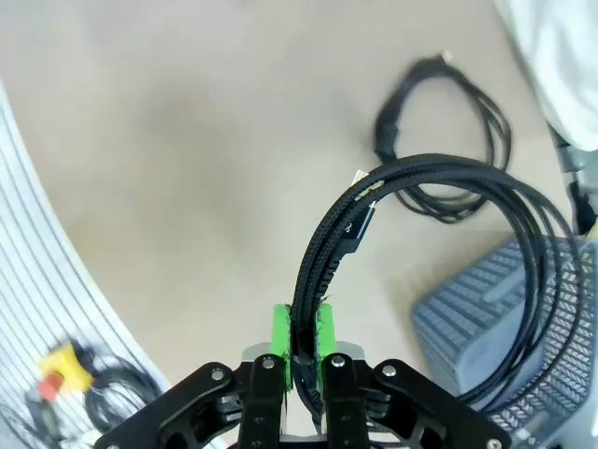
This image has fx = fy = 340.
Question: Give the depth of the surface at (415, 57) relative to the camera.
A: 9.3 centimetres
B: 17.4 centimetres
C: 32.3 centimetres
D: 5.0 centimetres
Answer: C

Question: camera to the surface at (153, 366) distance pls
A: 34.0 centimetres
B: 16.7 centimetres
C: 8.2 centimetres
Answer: A

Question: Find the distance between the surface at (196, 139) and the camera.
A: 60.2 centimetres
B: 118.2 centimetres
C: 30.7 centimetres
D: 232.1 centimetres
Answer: C

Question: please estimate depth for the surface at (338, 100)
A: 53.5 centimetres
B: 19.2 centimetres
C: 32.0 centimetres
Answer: C

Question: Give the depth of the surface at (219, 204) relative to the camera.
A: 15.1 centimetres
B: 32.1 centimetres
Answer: B

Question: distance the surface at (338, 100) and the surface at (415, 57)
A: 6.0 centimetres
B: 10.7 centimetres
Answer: B

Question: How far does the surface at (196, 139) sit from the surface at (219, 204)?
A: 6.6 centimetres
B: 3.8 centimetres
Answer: A

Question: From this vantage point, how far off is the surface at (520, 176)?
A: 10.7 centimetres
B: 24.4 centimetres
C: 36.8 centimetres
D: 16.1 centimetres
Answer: C

